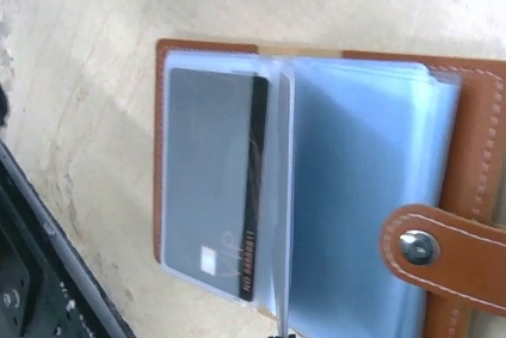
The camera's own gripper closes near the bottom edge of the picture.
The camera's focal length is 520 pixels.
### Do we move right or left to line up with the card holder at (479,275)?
Right.

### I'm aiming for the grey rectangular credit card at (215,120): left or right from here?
Left.

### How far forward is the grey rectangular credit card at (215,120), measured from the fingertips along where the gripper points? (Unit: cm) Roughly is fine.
9 cm.

